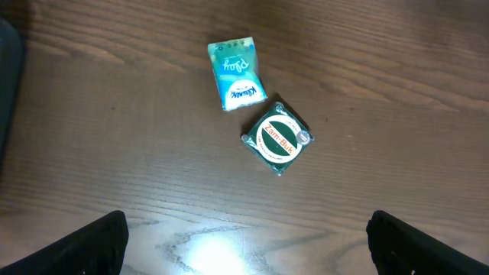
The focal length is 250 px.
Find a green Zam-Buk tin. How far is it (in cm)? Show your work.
Location: (279, 137)
Endpoints: (259, 157), (297, 119)
Apparent size = √((297 - 259)² + (157 - 119)²) = 54 px
Real size ≈ 6.2 cm
Distance = focal length × real size / apparent size = 250 × 6.2 / 54 = 28.7 cm
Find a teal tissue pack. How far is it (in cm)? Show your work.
Location: (233, 53)
Endpoints: (229, 40), (246, 105)
Apparent size = √((246 - 229)² + (105 - 40)²) = 67 px
Real size ≈ 7.4 cm
Distance = focal length × real size / apparent size = 250 × 7.4 / 67 = 27.6 cm
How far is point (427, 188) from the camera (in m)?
0.341
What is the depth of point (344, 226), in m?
0.326
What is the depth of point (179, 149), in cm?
30.0
